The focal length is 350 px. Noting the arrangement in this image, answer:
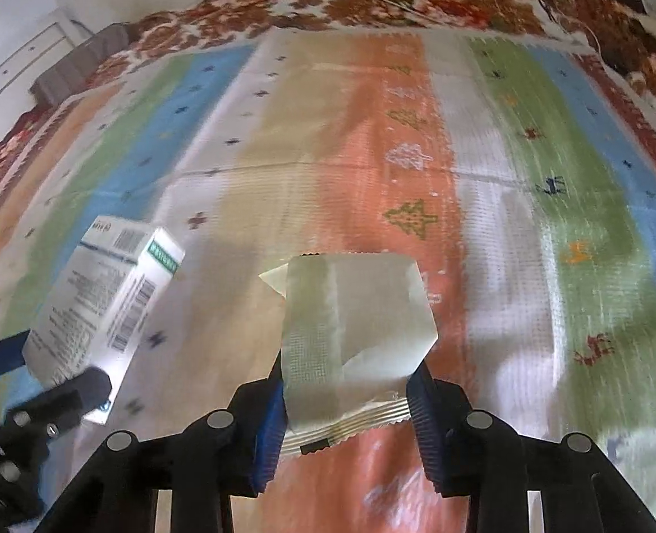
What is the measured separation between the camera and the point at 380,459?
176 millimetres

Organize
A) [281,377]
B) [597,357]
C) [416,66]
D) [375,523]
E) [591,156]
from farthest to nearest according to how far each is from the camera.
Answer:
[416,66]
[591,156]
[597,357]
[375,523]
[281,377]

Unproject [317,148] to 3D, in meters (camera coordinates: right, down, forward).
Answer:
(-0.011, -0.116, 0.327)

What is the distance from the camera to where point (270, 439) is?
75mm

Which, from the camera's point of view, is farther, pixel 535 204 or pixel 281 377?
pixel 535 204

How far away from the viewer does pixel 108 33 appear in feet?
2.518

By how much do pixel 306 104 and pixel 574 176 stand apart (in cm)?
31.2

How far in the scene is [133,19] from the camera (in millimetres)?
837

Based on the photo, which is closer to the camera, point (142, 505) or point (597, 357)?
point (142, 505)

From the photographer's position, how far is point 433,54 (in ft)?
1.471

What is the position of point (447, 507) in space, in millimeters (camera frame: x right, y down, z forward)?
(66, 137, 153)

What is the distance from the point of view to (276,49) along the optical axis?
50.9cm

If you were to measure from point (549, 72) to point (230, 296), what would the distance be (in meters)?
0.559

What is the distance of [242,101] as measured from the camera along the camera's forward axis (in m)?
0.419

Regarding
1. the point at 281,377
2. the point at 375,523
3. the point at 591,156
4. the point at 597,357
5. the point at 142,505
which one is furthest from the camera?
the point at 591,156

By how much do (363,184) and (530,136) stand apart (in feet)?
0.671

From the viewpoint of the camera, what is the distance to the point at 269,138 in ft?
1.154

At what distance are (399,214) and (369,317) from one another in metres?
0.185

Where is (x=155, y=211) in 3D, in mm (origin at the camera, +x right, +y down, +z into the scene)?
(-179, -57, 324)

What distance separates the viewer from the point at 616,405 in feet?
0.515

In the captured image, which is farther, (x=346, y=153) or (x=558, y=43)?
(x=558, y=43)

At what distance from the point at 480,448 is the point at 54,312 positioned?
0.656ft

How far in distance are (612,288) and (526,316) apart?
0.292 feet
